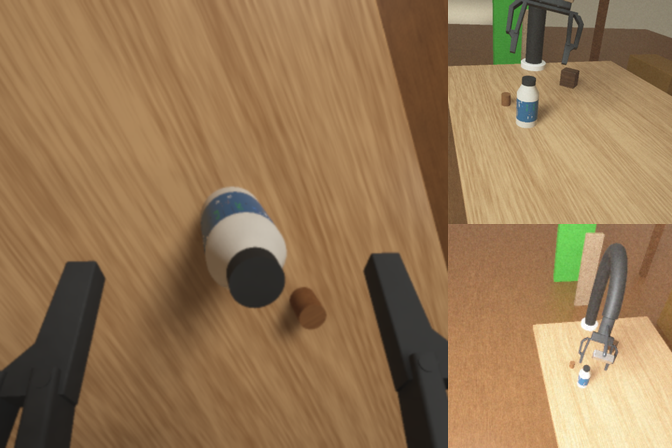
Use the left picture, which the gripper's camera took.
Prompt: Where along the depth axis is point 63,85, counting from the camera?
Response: Point 63,85 sits about 10.2 in away.

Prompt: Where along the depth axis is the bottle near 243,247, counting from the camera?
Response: The bottle near 243,247 sits about 8.2 in away.

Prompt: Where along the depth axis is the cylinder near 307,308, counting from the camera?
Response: The cylinder near 307,308 sits about 11.9 in away.

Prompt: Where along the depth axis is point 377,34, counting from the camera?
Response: Point 377,34 sits about 10.5 in away.

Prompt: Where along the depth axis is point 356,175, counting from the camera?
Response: Point 356,175 sits about 11.9 in away.

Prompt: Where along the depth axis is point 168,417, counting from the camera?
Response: Point 168,417 sits about 14.2 in away.

